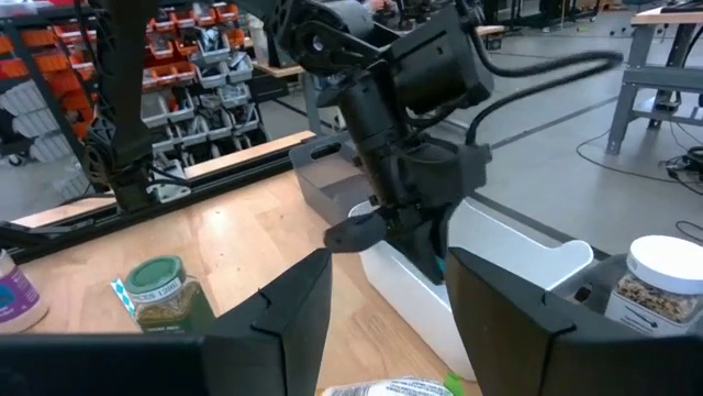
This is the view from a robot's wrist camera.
Prompt: Suppose a toy car drives from the white-capped jar at [655, 303] straight to the photo's left side. Does it have to cross the middle of the photo?
1) no 2) yes
Response: 2

Prompt: Which side of the white-capped jar at [655, 303] do I nudge, right or left, so it ends up closer to the middle of the image?
1) right 2) left
Response: 1

